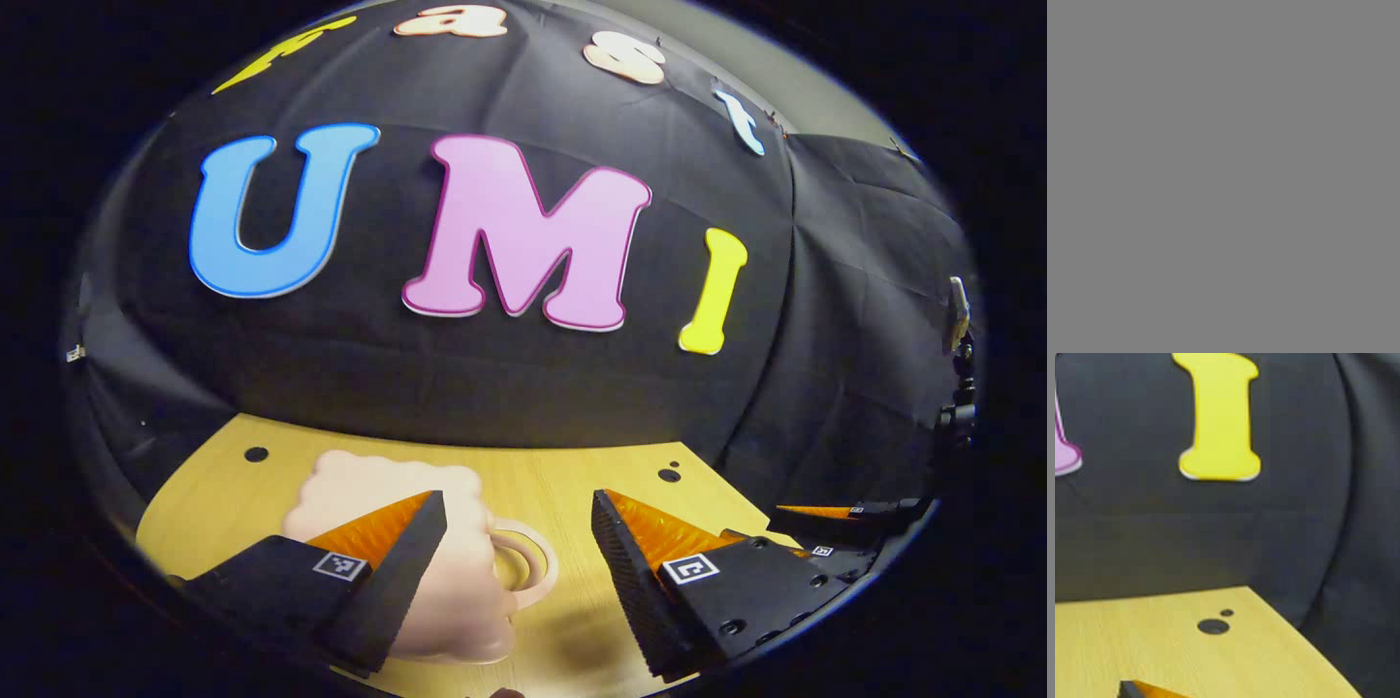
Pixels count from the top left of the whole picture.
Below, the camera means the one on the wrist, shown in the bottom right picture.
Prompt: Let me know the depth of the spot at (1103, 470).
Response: 463 mm

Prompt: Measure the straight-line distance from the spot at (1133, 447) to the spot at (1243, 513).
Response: 266 mm

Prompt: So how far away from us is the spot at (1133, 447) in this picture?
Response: 474 mm

